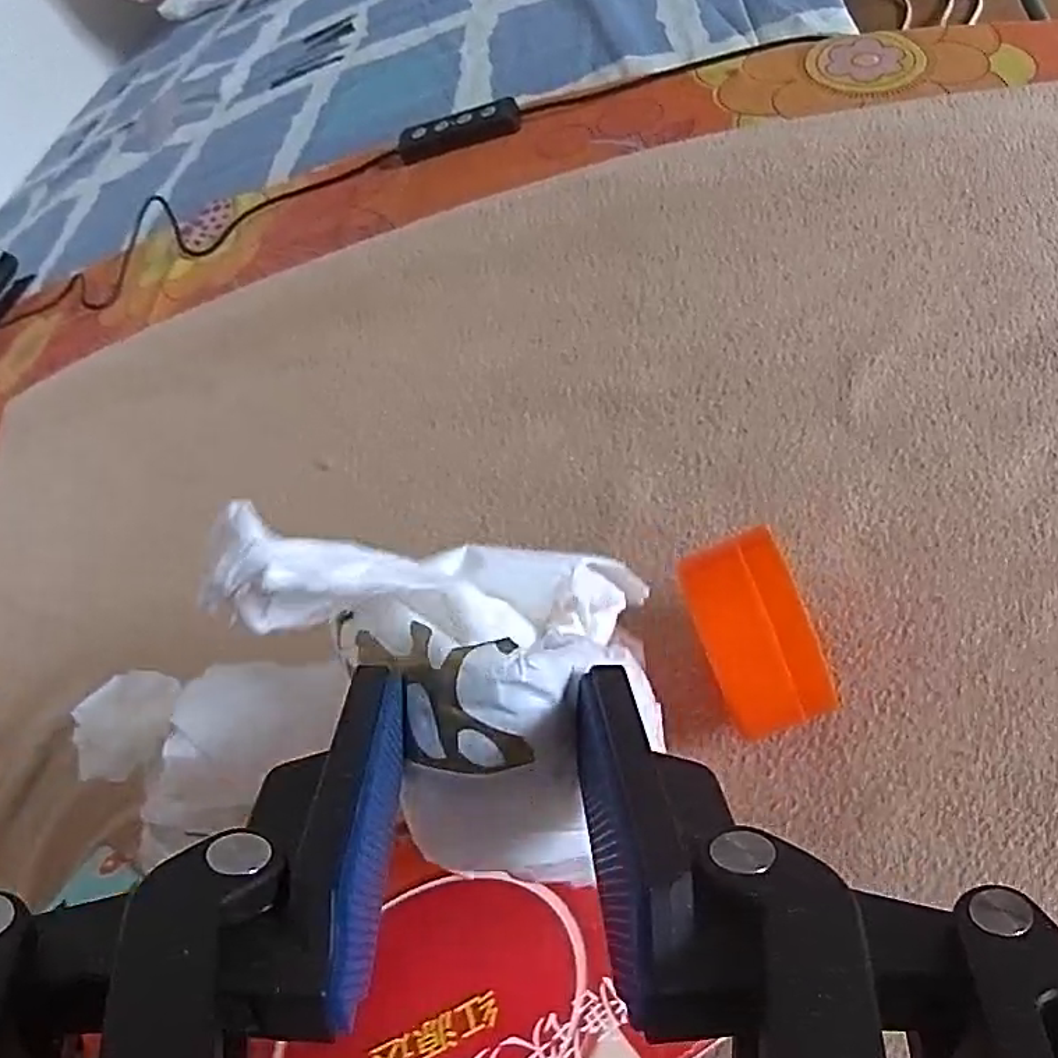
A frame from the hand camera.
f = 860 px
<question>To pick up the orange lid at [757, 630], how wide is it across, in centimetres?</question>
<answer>2.3</answer>
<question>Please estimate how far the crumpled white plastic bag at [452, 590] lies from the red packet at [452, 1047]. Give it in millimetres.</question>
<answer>87</answer>
